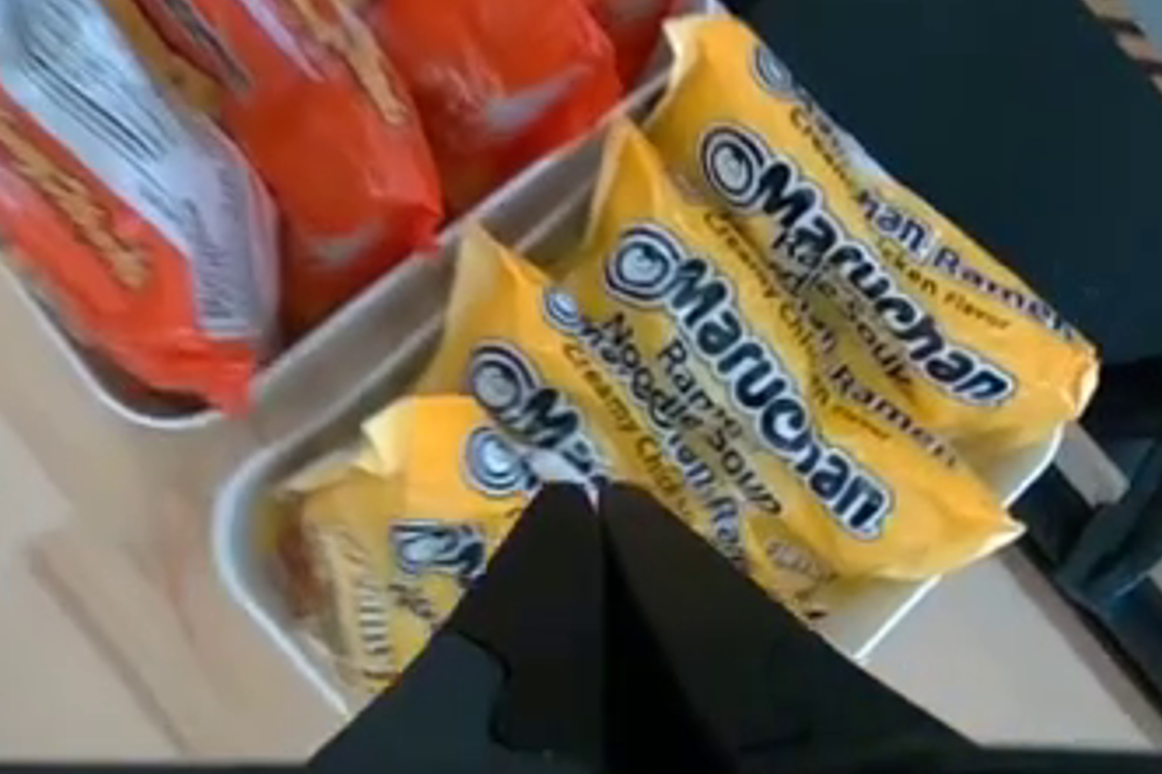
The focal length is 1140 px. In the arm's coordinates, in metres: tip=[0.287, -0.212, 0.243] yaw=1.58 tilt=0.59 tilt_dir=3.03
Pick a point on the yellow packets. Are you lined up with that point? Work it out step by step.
Yellow packets: at (841, 372)
Where the gripper would land: (442, 584)
Error right in the image ≈ 0.096 m
Error up in the image ≈ 0.051 m
Image right, in the arm's axes = (cos(yaw), sin(yaw)) = (cos(1.58), sin(1.58)) = (-0.009, 1.000)
Image up, in the arm's axes = (-sin(yaw), cos(yaw)) = (-1.000, -0.009)
Move = error right × image right + error up × image up = 0.096 × (-0.009, 1.000) + 0.051 × (-1.000, -0.009) = (-0.052, 0.096) m
New position = tip + move = (0.287, -0.212) + (-0.052, 0.096) = (0.235, -0.116) m
Length of the move = √((-0.052)² + 0.096²) = 0.109 m
Lined up (within 0.02 m)? 0.109 ≥ 0.02, so no
